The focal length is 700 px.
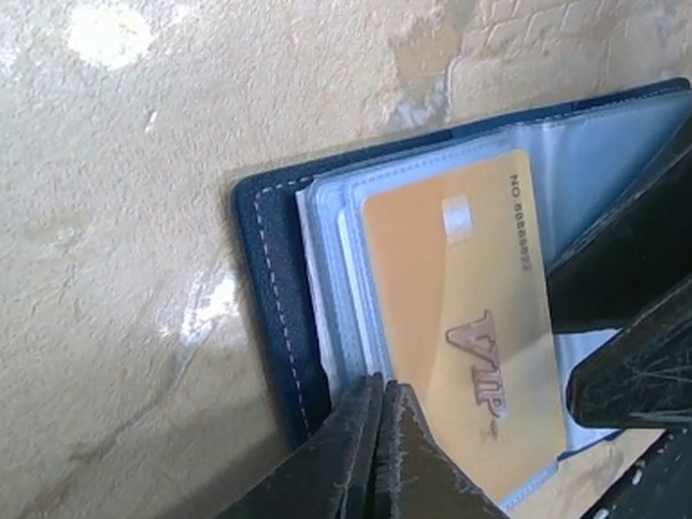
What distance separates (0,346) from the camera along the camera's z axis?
118 mm

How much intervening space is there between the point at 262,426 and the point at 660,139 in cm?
13.9

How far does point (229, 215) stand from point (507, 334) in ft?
0.241

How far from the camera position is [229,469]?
0.469 ft

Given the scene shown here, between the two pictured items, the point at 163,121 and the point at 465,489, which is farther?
the point at 163,121

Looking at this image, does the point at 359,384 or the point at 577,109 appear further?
the point at 577,109

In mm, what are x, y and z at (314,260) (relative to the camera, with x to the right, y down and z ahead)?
(-6, 0, 142)

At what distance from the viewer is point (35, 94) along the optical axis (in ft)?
0.389

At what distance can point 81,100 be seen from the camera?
123mm

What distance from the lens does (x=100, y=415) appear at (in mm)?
128

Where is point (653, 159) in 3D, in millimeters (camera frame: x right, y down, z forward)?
(89, -29, 196)

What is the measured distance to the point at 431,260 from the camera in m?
0.154

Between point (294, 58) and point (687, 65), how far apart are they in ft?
0.523

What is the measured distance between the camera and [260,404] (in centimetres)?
14.6

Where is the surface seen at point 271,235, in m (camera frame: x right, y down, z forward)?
(-0.014, -0.005, 0.139)

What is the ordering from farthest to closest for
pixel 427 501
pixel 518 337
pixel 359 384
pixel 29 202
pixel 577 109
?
pixel 577 109 > pixel 518 337 > pixel 359 384 > pixel 29 202 > pixel 427 501

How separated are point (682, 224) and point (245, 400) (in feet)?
0.390

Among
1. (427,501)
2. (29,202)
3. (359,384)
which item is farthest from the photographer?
(359,384)

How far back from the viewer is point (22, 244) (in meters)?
0.119

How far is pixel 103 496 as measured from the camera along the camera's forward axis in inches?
5.07

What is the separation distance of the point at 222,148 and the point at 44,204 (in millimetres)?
33

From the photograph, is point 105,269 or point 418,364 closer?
point 105,269

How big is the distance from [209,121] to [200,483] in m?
0.070
